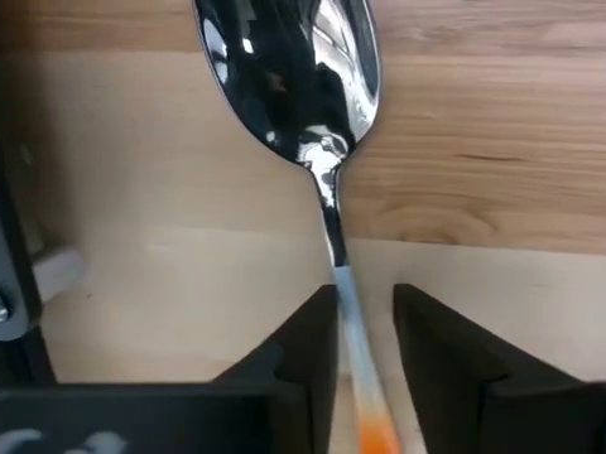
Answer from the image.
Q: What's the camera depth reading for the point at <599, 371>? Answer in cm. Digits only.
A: 10.3
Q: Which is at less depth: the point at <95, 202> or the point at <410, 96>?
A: point at <410, 96>
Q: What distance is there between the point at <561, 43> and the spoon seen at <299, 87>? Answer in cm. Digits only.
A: 5.3
